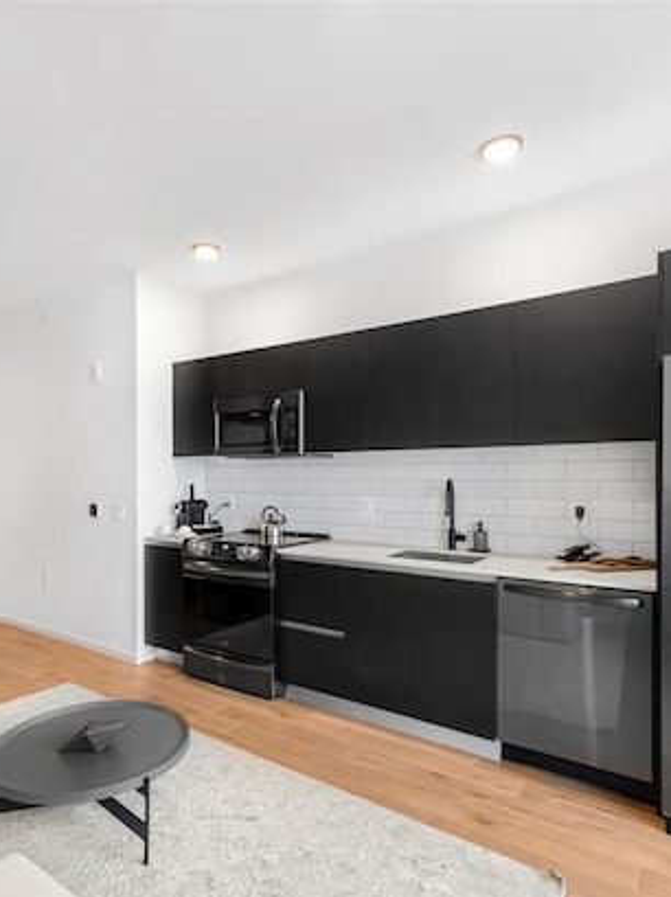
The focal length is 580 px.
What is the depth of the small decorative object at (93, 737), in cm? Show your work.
Edge pixels: (59, 750), (126, 723)
Physical size ≈ 26.8 cm
Size in pixels = √((126 − 59)² + (750 − 723)²) = 72 px
Distance from the camera = focal length × physical size ÷ size in pixels = 580 × 26.8 ÷ 72 = 215.9 cm
